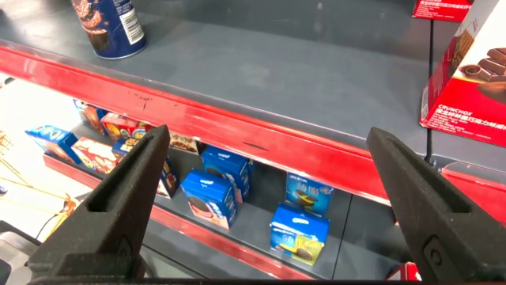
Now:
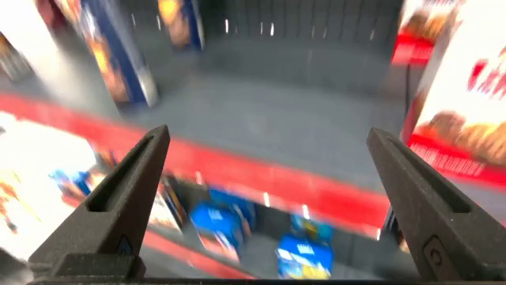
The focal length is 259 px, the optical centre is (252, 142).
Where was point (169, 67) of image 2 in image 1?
[159, 13]
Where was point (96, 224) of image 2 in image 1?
on the gripper
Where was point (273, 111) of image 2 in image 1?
[277, 62]
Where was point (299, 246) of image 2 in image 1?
[294, 218]
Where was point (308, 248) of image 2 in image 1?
[304, 219]
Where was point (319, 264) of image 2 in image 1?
[313, 235]
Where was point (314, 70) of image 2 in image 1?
[325, 21]
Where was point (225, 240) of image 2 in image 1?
[217, 211]
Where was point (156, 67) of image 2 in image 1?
[145, 13]
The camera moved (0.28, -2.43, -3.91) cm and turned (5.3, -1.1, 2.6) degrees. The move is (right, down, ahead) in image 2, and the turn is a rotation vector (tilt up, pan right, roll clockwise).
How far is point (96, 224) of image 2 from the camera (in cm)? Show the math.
In image 1: it moves with the camera, so can't triangulate
Depth by eye ≈ 7.1 cm
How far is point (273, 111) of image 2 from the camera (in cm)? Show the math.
In image 1: (277, 62)
Lens distortion: small
Corrected for the turn = (277, 62) rotated by (-5.3, 1.1, -2.6) degrees = (278, 86)
Shift in y = 86 - 111 = -25 px
Pixels from centre = 86 - 142 = -56 px
Depth = (focal length × move down - pixels from centre × move ahead) / shift = (259 × (-2.43) - (-56) × (-3.91)) / (-25) = (-629.37 - 218.96) / (-25) = -848.33 / (-25) = 33.9 cm
